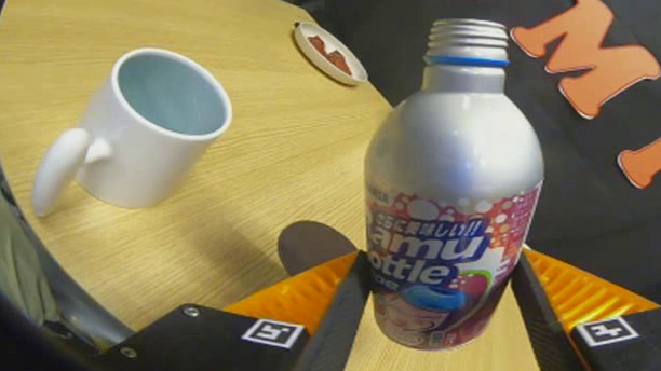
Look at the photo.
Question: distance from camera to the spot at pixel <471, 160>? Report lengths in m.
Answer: 0.097 meters.

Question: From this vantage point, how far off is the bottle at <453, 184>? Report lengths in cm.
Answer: 10.0 centimeters.

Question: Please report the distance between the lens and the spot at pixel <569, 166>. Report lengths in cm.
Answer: 66.6 centimeters.

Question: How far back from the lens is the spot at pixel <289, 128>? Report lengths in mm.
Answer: 420 millimeters.

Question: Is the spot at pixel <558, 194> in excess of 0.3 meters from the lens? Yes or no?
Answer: Yes.

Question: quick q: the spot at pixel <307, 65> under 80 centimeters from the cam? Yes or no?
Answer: Yes.

